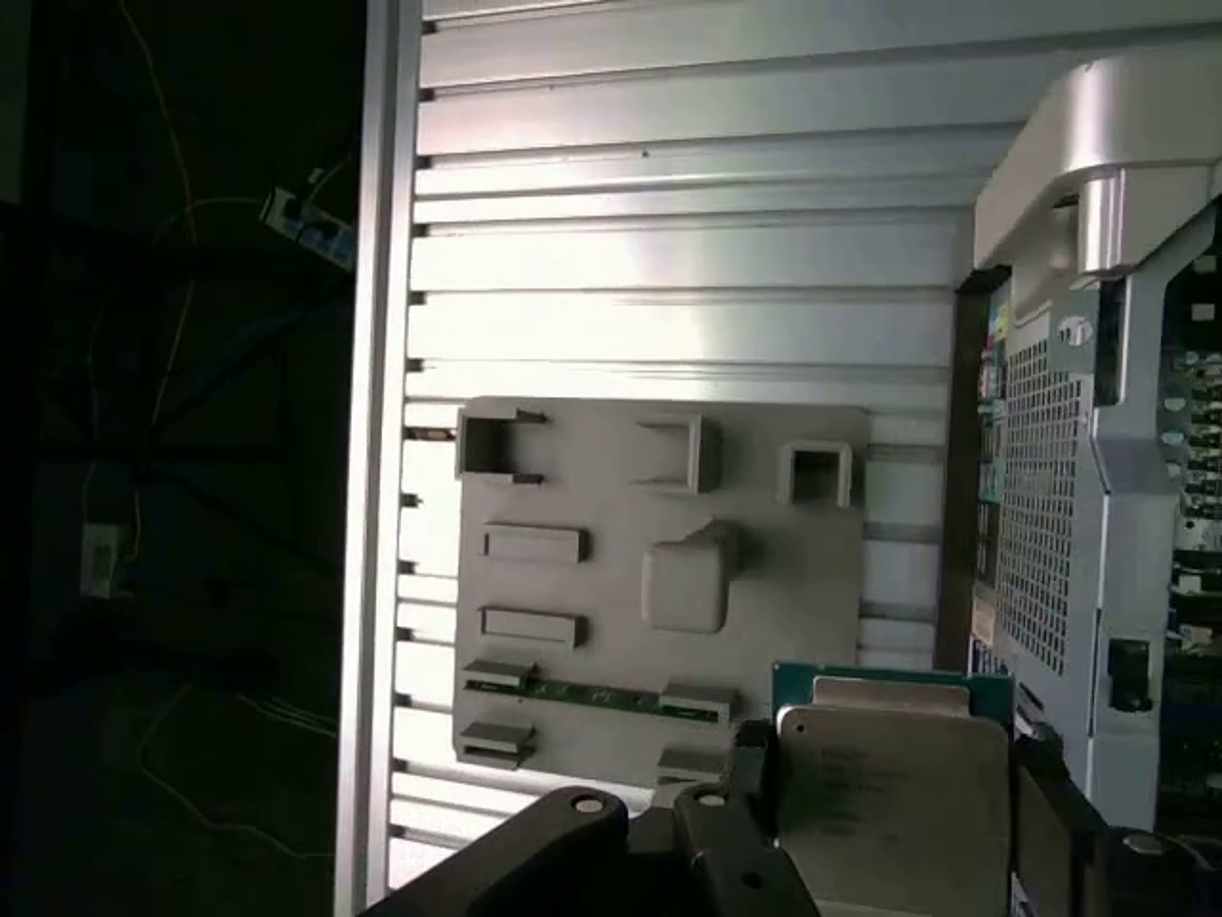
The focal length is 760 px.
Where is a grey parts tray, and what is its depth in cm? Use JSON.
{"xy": [655, 549], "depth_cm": 26.2}
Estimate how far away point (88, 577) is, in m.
1.51
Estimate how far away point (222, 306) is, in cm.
141.5
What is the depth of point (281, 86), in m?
1.38
